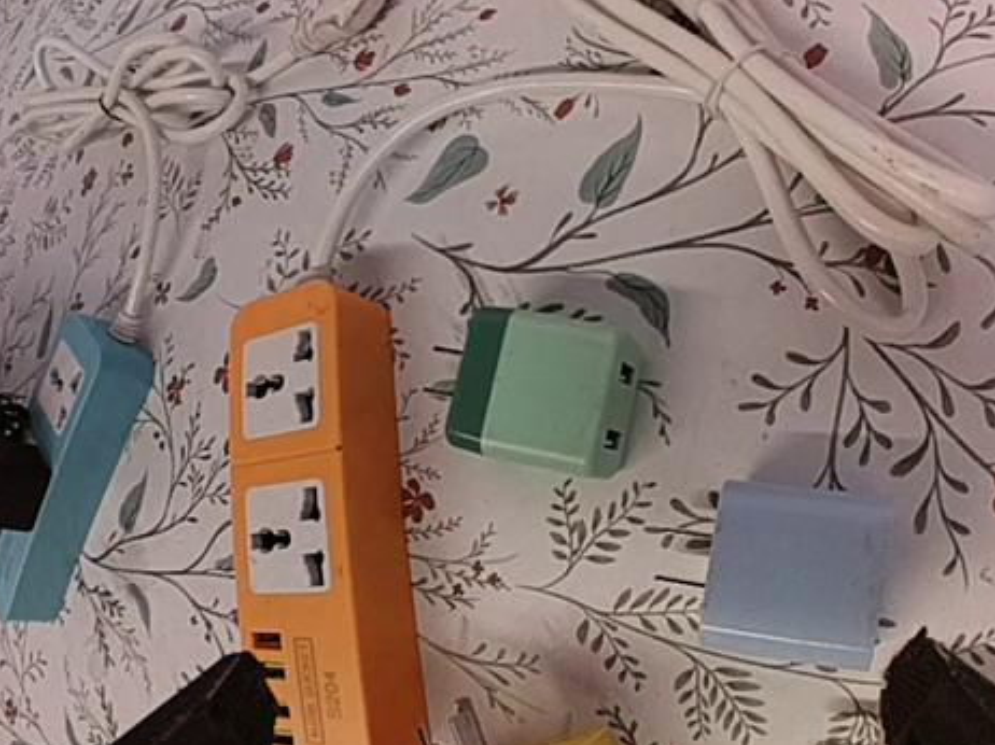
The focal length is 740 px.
(1) Give me the width of the green block @ [550, 388], please.
A) 85 mm B) 49 mm C) 28 mm
Solution: B)
(2) Looking at this photo, is the light blue block @ [804, 569] or the green block @ [550, 388] farther from where the picture was taken?
A) the light blue block B) the green block
Solution: B)
